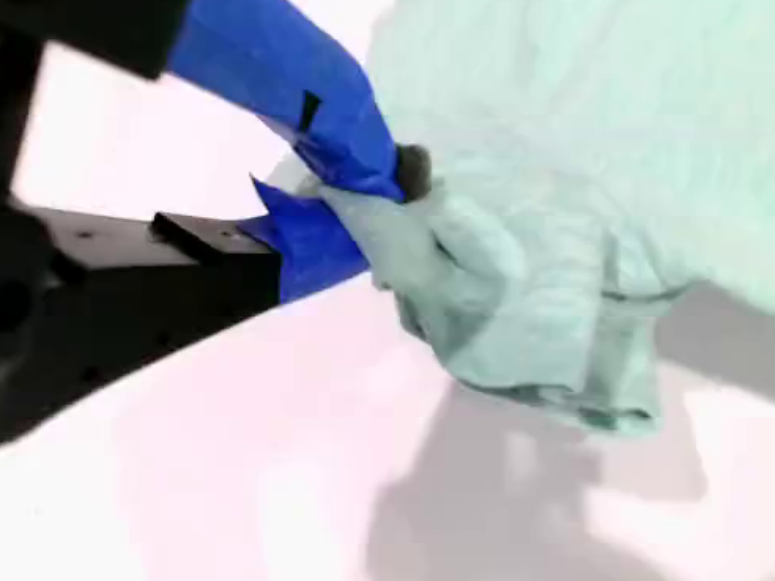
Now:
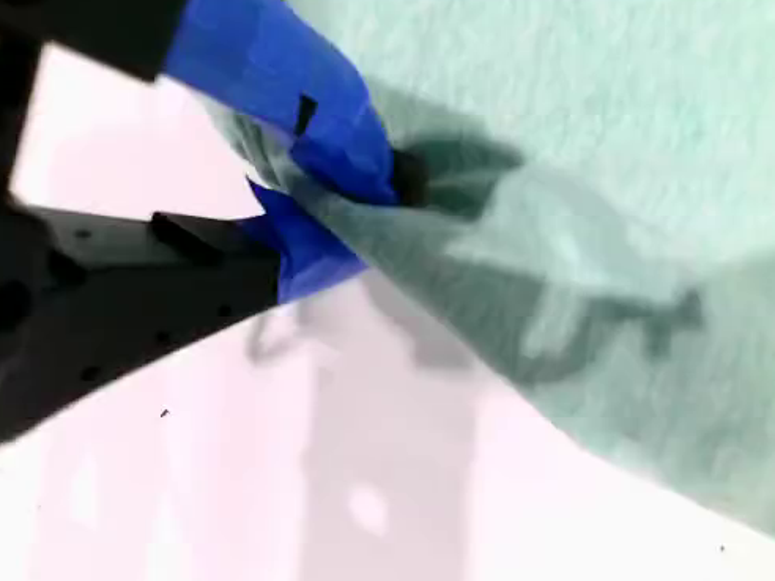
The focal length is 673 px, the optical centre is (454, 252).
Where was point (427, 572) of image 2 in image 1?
out of view
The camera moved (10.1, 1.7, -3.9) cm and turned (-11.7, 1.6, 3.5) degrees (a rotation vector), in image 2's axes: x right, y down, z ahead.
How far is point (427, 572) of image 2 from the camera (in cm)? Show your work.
Match in image 1: out of view, so can't triangulate
Depth by eye ≈ 14.5 cm
